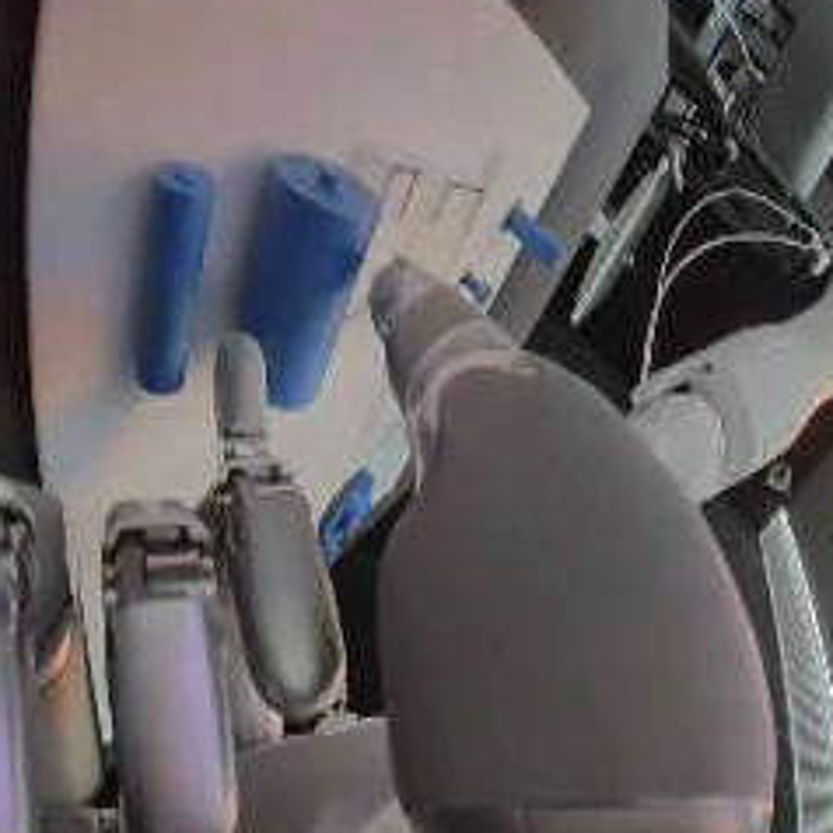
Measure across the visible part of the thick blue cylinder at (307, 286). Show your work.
Physical size ≈ 3.3 cm
Edges: (244, 268), (352, 299)
Size in the image = √((352 - 244)² + (299 - 268)²) = 112 px
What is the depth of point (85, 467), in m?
0.133
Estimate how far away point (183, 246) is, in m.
0.099
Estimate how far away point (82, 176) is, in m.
0.084
